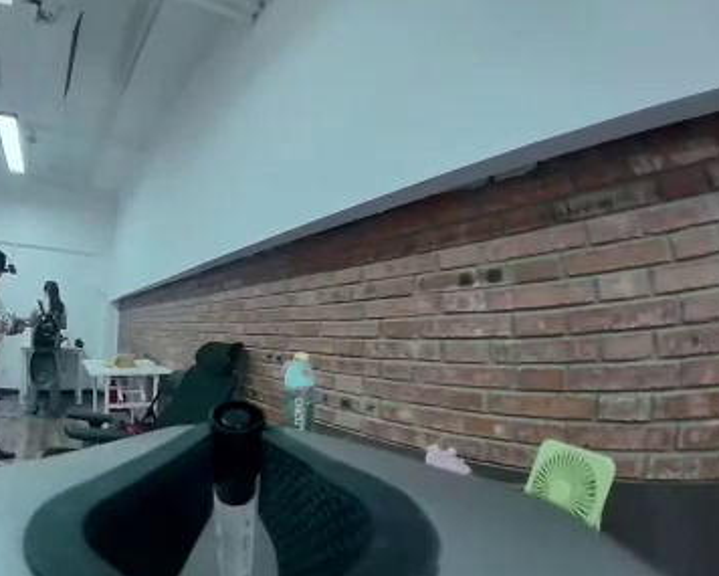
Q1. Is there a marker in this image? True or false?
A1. True

